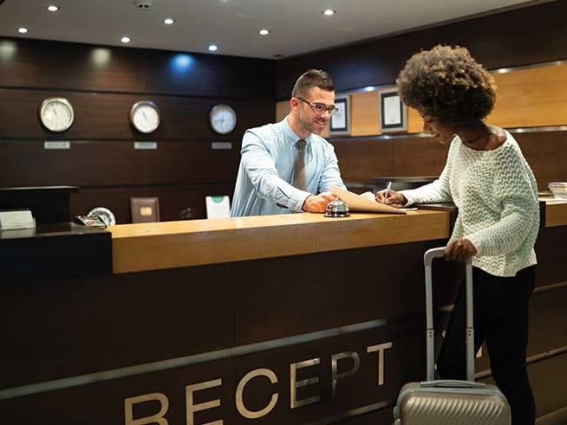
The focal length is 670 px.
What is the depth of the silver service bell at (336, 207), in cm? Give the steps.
Edge pixels: (324, 213), (349, 213)
Physical size ≈ 9.1 cm
Size in the image = 349 − 324 = 25 px
Distance from the camera = focal length × physical size ÷ size in the image = 670 × 9.1 ÷ 25 = 243.9 cm
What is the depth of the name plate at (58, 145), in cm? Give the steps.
Edge pixels: (43, 145), (70, 145)
Physical size ≈ 26.2 cm
Size in the image = 70 − 43 = 27 px
Distance from the camera = focal length × physical size ÷ size in the image = 670 × 26.2 ÷ 27 = 650.1 cm
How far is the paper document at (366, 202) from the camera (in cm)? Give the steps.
Edge pixels: (330, 189), (403, 214)
Physical size ≈ 29.0 cm
Size in the image = √((403 − 330)² + (214 − 189)²) = 77 px
Distance from the camera = focal length × physical size ÷ size in the image = 670 × 29.0 ÷ 77 = 252.3 cm
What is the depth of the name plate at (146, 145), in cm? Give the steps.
Edge pixels: (133, 145), (157, 145)
Physical size ≈ 24.6 cm
Size in the image = 157 − 133 = 24 px
Distance from the camera = focal length × physical size ÷ size in the image = 670 × 24.6 ÷ 24 = 686.8 cm
